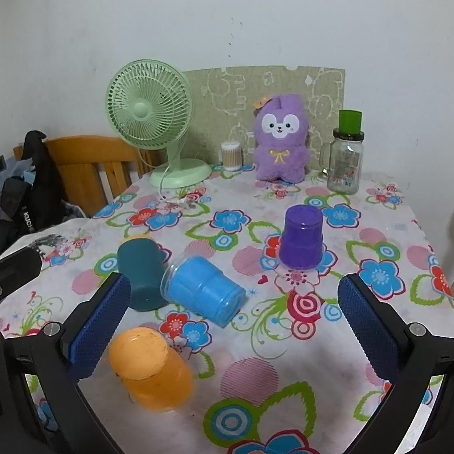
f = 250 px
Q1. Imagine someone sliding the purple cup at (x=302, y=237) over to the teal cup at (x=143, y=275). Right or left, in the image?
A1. left

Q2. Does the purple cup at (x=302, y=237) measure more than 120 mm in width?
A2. no

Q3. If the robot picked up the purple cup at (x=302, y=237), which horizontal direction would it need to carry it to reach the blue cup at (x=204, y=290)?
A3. left

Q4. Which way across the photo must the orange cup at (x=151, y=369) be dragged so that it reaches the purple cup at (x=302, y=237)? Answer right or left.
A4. right

